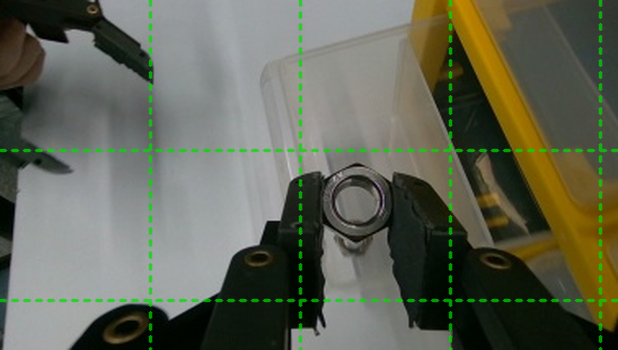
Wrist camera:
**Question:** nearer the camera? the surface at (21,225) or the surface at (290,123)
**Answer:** The surface at (290,123).

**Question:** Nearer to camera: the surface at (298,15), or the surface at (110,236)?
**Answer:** The surface at (110,236).

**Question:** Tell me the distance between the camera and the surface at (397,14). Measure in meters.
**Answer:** 0.322 m.

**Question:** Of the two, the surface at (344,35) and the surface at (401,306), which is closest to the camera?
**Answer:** The surface at (401,306).

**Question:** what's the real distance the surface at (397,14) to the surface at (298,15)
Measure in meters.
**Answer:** 0.093 m.

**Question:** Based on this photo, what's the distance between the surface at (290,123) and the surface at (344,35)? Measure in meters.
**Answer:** 0.183 m.

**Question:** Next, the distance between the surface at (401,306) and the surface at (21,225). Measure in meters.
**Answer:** 0.295 m.

